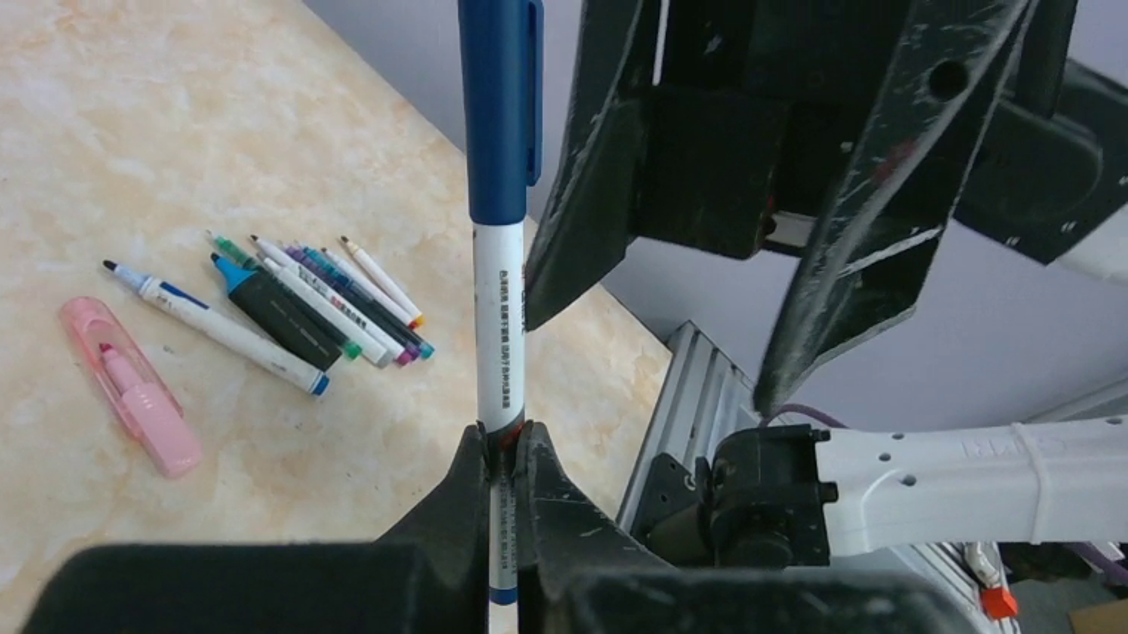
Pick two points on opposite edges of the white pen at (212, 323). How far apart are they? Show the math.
Actual size ≈ 13.9 cm
Opposite edges: (105, 262), (325, 388)
Size in the image = √((325 − 105)² + (388 − 262)²) = 254 px
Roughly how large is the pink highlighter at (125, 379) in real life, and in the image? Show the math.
Actual size ≈ 10.8 cm
Opposite edges: (69, 301), (189, 468)
Size in the image = √((189 − 69)² + (468 − 301)²) = 206 px
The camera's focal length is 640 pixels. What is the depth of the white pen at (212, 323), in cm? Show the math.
Distance from the camera = focal length × actual size / size in the image = 640 × 13.9 / 254 = 35.0 cm
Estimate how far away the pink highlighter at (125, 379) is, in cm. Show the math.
Distance from the camera = focal length × actual size / size in the image = 640 × 10.8 / 206 = 33.6 cm
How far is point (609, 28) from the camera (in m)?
0.175
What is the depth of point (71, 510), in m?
0.290
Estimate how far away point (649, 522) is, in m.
0.500
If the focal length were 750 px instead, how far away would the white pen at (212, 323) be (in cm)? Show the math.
Distance from the camera = focal length × actual size / size in the image = 750 × 13.9 / 254 = 41.0 cm
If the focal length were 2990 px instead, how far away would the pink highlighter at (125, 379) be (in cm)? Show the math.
Distance from the camera = focal length × actual size / size in the image = 2990 × 10.8 / 206 = 156.8 cm
